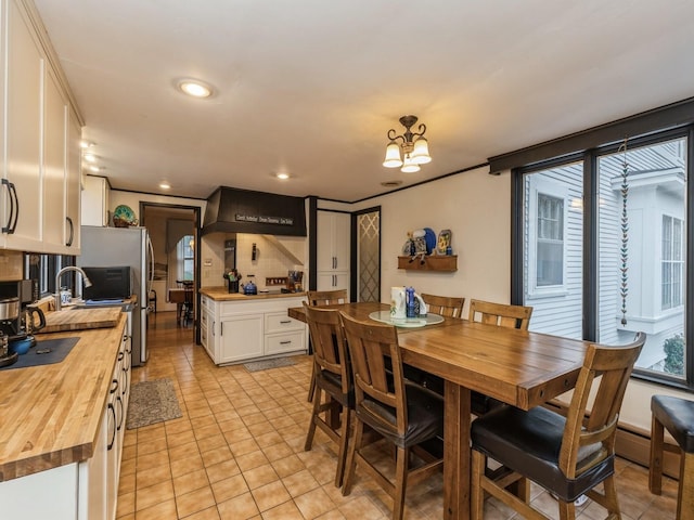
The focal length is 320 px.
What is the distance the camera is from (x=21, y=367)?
4.37 ft

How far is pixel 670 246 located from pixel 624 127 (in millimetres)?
896

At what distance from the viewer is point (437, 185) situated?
3797mm

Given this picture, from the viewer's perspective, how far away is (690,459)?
1538mm

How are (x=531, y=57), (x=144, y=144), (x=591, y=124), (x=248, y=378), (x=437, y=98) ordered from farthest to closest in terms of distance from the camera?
(x=248, y=378)
(x=144, y=144)
(x=591, y=124)
(x=437, y=98)
(x=531, y=57)

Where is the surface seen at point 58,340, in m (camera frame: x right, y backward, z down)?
(-1.61, -1.81, 0.45)

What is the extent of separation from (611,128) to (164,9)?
2.84 m

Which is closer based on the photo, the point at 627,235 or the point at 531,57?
the point at 531,57

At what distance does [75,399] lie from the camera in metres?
1.05

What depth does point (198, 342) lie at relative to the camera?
506 cm

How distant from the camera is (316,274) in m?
4.91

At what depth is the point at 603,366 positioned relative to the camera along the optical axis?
1177mm

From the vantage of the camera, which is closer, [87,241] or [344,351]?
[344,351]

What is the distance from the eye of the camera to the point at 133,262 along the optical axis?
3.97 m

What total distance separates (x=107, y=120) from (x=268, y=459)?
263 centimetres

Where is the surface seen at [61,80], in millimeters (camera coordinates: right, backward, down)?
(-1504, -1706, -945)

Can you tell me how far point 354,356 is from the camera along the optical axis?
180 cm

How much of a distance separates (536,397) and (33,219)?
2064 mm

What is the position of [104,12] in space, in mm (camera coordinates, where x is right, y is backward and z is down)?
(-990, -1324, -1013)

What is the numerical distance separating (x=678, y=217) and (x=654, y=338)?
0.88m

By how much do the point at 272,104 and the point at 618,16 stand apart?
1768 millimetres

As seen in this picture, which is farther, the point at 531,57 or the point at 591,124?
the point at 591,124

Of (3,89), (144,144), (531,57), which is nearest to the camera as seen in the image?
(3,89)
